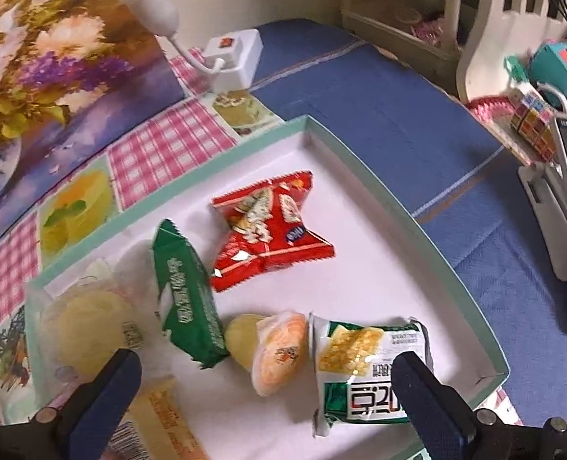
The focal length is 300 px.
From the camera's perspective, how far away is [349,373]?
135mm

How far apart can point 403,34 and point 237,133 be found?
29.5 cm

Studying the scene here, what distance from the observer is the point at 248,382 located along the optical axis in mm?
165

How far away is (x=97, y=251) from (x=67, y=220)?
0.311ft

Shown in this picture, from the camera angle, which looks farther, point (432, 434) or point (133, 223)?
point (133, 223)

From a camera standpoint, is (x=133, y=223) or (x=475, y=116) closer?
(x=133, y=223)

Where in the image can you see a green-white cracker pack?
(371, 374)

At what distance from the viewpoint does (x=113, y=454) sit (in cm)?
10.8

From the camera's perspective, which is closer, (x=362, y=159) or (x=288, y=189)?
(x=288, y=189)

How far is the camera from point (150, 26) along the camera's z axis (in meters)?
0.18

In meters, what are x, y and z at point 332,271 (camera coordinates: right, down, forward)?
(0.032, 0.027, 0.194)

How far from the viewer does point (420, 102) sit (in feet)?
0.90

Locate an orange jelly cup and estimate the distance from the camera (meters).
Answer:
(281, 354), 0.146 meters

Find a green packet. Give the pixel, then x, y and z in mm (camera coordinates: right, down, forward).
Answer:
(185, 295), at (-53, 36, 155)

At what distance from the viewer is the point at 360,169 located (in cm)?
20.4

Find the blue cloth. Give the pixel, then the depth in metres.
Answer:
(406,124), 0.257 metres

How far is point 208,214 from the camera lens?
232mm

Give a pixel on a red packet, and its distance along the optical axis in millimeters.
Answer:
(268, 227), 170 millimeters

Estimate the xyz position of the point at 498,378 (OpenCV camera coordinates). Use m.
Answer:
(0.125, 0.079, 0.124)

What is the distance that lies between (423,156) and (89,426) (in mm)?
276

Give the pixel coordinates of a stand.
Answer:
(549, 221)

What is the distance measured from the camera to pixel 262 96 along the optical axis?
30.5 cm

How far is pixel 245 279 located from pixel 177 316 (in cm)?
4.4
